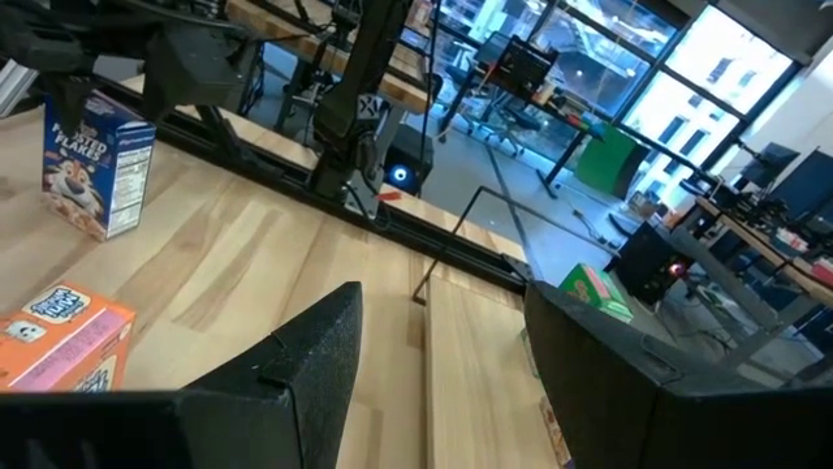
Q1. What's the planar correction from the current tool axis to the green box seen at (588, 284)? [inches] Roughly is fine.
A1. right 7 / down 6

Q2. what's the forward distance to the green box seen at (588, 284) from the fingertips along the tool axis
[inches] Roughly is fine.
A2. 12

